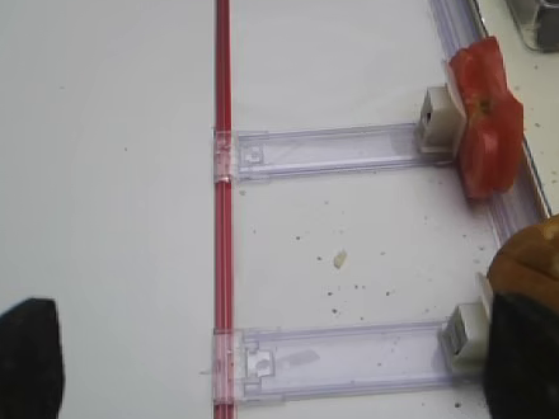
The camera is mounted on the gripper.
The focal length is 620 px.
I'd like to know the distance between the surface at (459, 283) and the surface at (247, 29). A rough figure will do. Answer in a sentence.
The distance is about 25 centimetres.
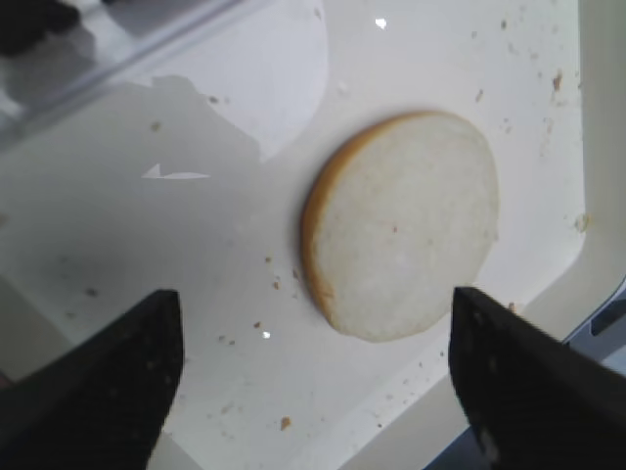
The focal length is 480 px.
I'd like to know the distance between the surface at (317, 307) and the surface at (283, 352). A rough figure will do. Answer in a sentence.
The distance is about 2 centimetres.
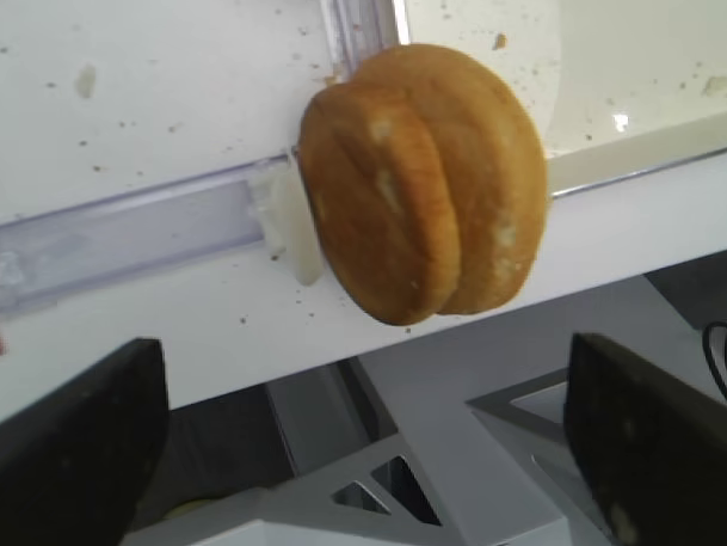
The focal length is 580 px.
I'd like to know the distance between the surface at (234, 13) and the surface at (284, 25). A rough figure will do. Answer in a sentence.
The distance is about 2 centimetres.
